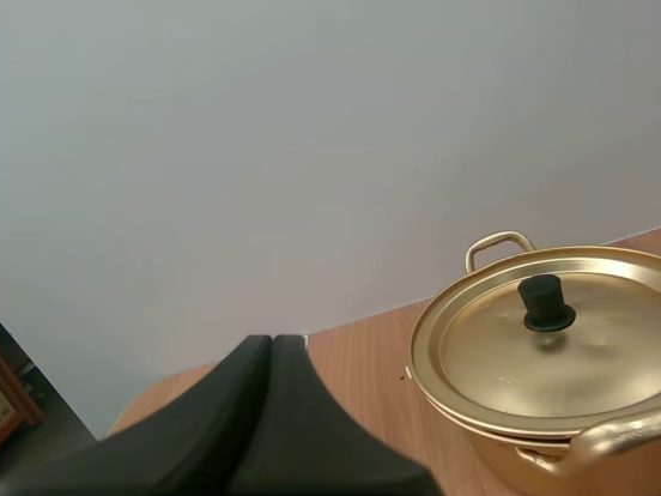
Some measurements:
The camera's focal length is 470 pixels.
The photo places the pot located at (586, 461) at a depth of 18.8 cm.
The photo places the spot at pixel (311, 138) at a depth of 43.3 cm.
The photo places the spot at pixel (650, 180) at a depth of 43.3 cm.
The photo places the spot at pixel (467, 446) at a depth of 31.0 cm.
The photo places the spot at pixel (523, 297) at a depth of 26.6 cm.
